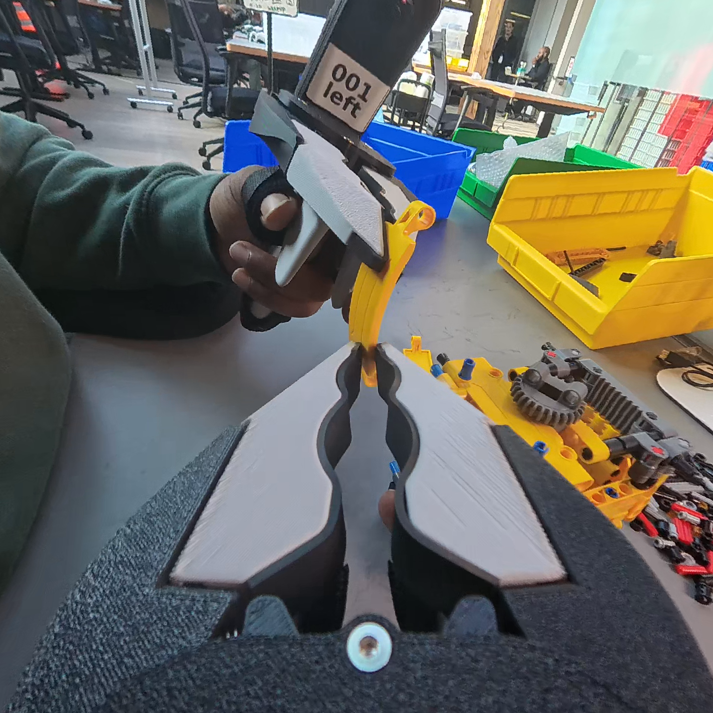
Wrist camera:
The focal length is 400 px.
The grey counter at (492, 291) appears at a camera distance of 47.6 cm.
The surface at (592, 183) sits 50.0 cm from the camera.
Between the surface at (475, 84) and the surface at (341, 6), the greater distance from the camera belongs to the surface at (475, 84).
